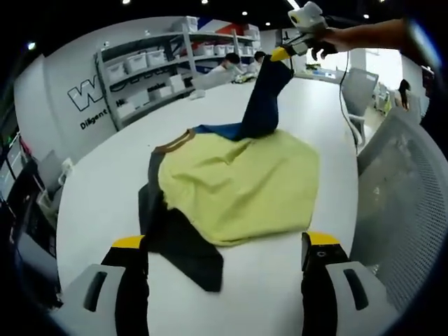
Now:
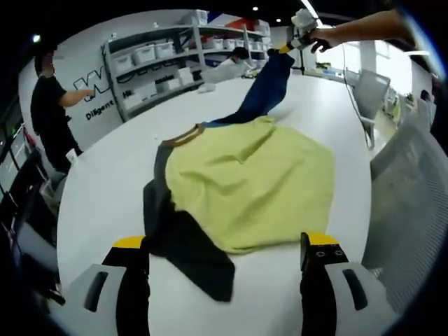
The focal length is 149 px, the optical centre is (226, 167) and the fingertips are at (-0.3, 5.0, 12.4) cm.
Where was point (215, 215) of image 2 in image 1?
[204, 212]
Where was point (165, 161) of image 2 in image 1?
[158, 166]
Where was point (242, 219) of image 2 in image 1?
[229, 214]
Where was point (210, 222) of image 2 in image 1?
[199, 218]
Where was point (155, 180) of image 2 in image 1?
[149, 184]
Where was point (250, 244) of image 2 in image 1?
[237, 237]
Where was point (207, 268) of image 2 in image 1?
[197, 261]
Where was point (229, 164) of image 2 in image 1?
[217, 165]
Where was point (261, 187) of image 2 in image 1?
[246, 185]
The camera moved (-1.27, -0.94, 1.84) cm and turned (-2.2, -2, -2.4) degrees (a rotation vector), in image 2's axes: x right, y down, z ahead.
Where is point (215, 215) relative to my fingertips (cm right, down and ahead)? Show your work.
In image 1: (204, 212)
Lens distortion: small
Corrected for the turn = (204, 212) rotated by (2.2, 2, 2.4) degrees = (208, 205)
Shift in y = 205 - 215 = -10 px
Pixels from centre = 205 - 167 = 38 px
Depth = (focal length * move down - pixels from centre * move ahead) / shift = (149 * (-0.94) - 38 * 1.84) / (-10) = (-140.06 - 69.92) / (-10) = -209.98 / (-10) = 21.0 cm
Right of the camera ≈ -1.6 cm
Down from the camera ≈ 7.1 cm
Offset = (right, down, depth) - fingertips = (-1.6, 7.1, 21.0) - (-0.3, 5.0, 12.4) = (-1.3, 2.1, 8.6) cm
Would closing now pinch that exact spot? no
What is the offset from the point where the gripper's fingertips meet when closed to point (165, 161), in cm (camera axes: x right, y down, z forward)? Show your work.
In image 1: (158, 166)
Lens distortion: small
Corrected for the turn = (158, 166) rotated by (2.2, 2, 2.4) degrees = (164, 158)
Shift in y = 158 - 161 = -3 px, too small to triangulate
Estimated depth ≈ 32.5 cm
Right of the camera ≈ -14.2 cm
Down from the camera ≈ -1.5 cm
Offset = (right, down, depth) - fingertips = (-14.2, -1.5, 32.5) - (-0.3, 5.0, 12.4) = (-13.9, -6.5, 20.1) cm
Would closing now pinch that exact spot? no
